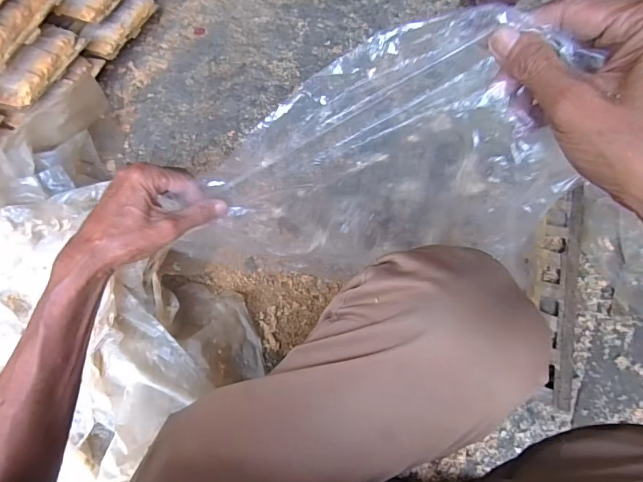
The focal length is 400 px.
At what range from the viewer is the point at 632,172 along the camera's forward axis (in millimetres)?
220

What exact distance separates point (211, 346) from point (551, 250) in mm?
719

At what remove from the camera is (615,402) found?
74.2cm

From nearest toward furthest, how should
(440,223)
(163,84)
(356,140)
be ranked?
(356,140)
(440,223)
(163,84)

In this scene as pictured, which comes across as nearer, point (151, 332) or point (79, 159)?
point (151, 332)

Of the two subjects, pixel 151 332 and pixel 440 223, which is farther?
pixel 151 332

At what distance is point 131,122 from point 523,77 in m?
0.930

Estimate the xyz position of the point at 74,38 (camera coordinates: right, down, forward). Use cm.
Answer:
(-52.5, -42.6, 84.9)

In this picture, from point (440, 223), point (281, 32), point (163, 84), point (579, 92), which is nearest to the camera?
point (579, 92)

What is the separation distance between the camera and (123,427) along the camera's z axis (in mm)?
599

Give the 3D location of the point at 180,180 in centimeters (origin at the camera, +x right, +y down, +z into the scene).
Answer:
(-14.0, -5.9, 39.5)

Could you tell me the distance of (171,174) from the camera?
15.39 inches

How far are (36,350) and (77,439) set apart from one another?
37.9cm

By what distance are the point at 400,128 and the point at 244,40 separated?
0.982 metres

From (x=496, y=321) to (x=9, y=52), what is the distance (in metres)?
0.897

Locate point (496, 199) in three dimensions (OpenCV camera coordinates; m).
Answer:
(0.126, -0.030, 0.302)

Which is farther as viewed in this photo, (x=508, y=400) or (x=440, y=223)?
(x=440, y=223)

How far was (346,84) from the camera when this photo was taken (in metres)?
0.306

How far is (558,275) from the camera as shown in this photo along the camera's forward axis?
83.4cm

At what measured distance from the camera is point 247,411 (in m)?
0.313

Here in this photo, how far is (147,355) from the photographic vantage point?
64.8 cm

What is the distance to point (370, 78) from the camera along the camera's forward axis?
297 millimetres

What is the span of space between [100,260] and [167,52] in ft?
3.067
